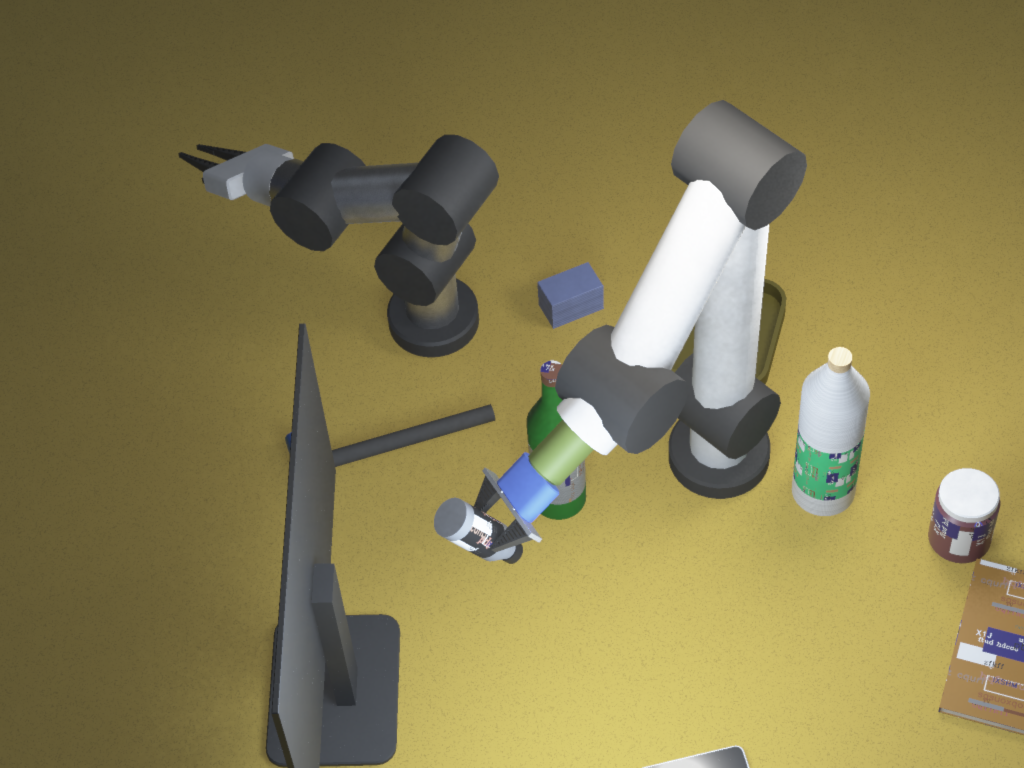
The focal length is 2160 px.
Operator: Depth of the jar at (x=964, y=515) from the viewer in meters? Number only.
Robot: 2.83
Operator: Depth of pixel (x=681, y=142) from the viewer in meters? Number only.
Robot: 2.53
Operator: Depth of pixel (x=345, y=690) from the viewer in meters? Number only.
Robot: 2.79
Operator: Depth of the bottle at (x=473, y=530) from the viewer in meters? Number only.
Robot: 2.58
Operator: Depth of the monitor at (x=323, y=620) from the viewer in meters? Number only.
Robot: 2.65
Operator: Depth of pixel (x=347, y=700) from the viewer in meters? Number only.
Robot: 2.82
